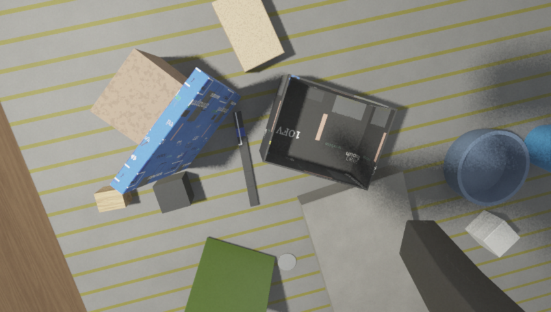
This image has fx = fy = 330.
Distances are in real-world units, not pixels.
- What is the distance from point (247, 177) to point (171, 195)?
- About 87 millimetres.
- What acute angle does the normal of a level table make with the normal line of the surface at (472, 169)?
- About 0°.
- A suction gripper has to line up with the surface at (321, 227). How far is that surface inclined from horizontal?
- About 0°.
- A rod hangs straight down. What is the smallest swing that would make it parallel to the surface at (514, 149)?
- About 2°.
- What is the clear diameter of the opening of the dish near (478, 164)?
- About 83 millimetres.
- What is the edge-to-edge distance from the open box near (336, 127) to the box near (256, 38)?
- About 20 millimetres.
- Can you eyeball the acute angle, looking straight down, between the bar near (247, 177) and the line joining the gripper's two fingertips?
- About 80°.
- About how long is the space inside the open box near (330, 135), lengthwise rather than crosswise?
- About 112 millimetres.
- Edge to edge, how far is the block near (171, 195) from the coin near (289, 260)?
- About 132 millimetres.
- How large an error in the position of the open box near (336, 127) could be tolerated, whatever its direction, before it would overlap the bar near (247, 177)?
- About 12 millimetres.
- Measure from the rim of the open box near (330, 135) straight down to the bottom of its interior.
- About 56 millimetres.
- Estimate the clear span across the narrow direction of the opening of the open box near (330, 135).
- About 86 millimetres.
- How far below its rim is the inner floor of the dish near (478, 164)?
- About 28 millimetres.
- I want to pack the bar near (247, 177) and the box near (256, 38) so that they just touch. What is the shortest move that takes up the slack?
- About 42 millimetres.
